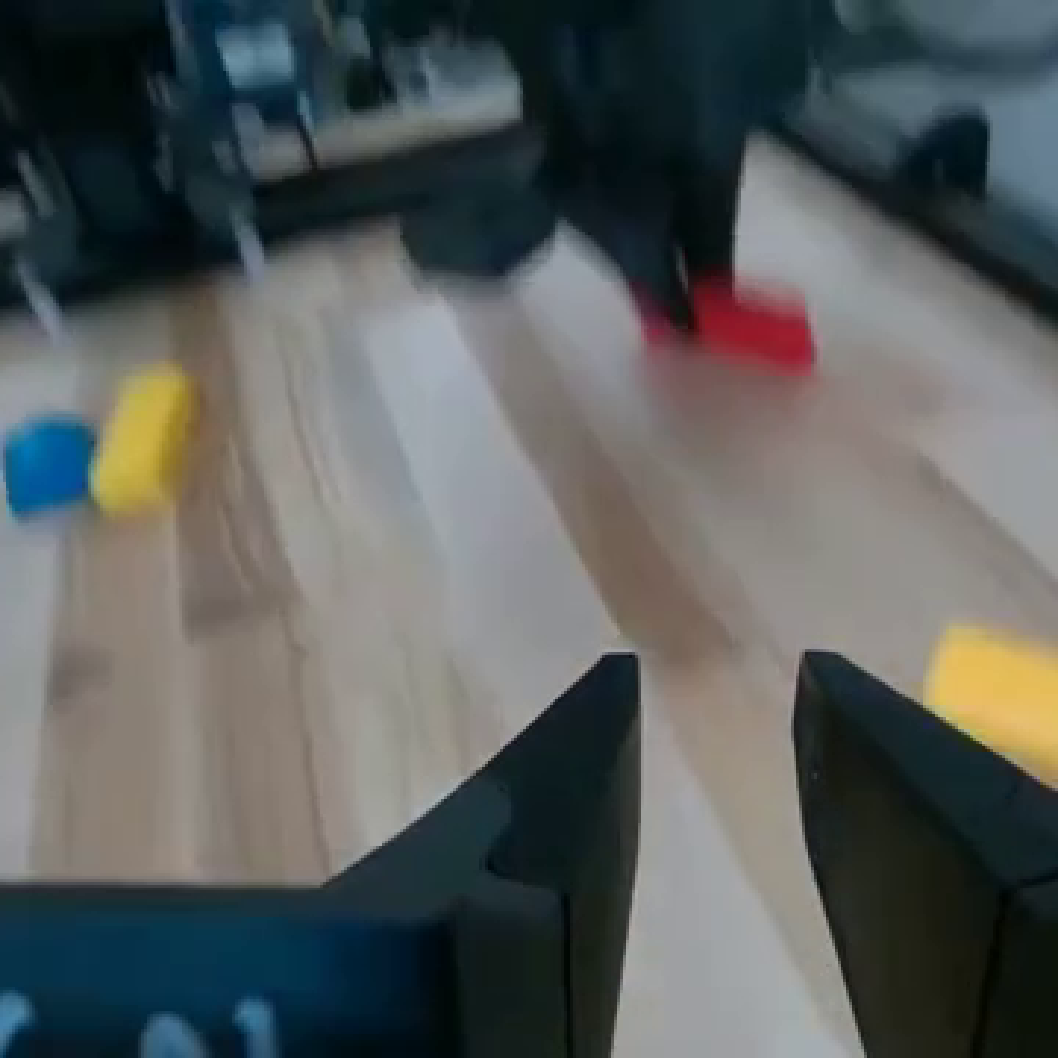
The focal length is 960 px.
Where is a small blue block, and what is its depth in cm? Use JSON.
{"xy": [51, 442], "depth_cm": 37.8}
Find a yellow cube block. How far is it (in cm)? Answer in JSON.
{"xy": [151, 424], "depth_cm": 38.8}
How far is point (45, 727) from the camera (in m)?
0.293
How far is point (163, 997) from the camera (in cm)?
3.7
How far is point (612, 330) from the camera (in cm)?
43.8
